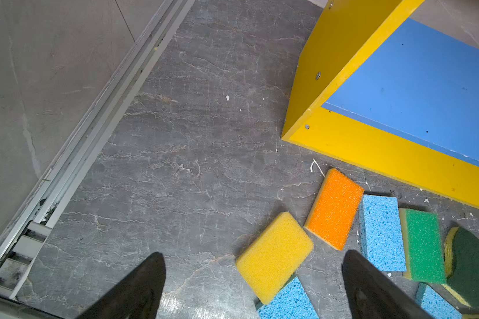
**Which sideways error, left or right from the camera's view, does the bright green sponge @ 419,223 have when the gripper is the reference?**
right

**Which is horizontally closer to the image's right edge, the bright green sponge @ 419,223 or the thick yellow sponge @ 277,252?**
the bright green sponge

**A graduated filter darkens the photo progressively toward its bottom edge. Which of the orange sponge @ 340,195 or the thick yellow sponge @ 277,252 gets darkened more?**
the thick yellow sponge

